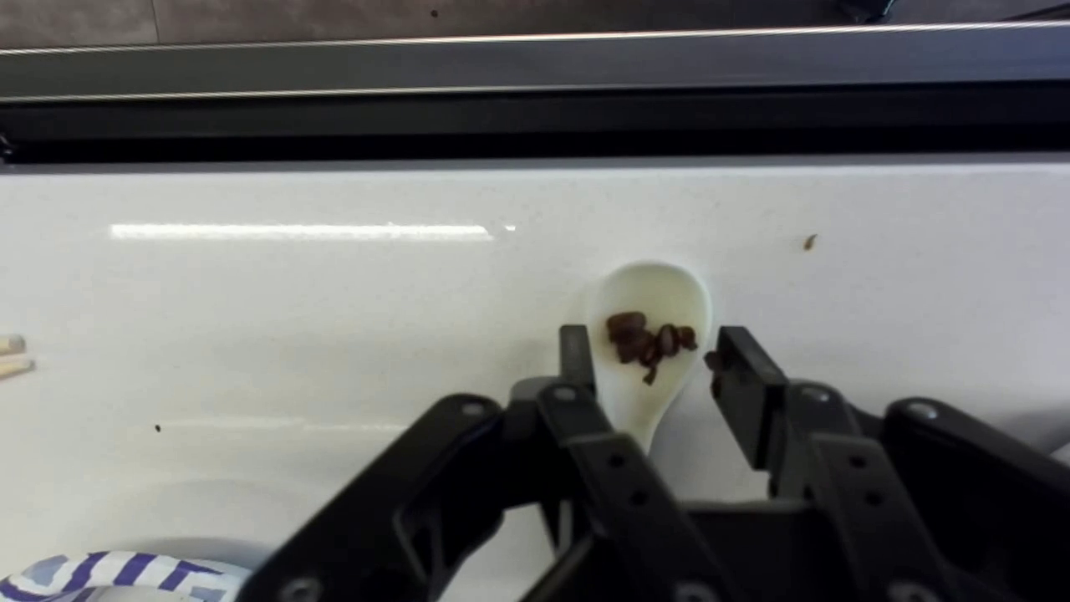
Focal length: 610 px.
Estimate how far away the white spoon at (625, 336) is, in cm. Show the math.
Actual size ≈ 3.7 cm
Opposite edges: (586, 313), (691, 375)
Size in the image = √((691 − 586)² + (375 − 313)²) = 122 px
Depth = focal length × actual size ÷ size in the image = 610 × 3.7 ÷ 122 = 18.5 cm
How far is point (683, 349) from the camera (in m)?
0.18
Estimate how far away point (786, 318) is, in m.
0.18
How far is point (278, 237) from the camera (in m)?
0.19
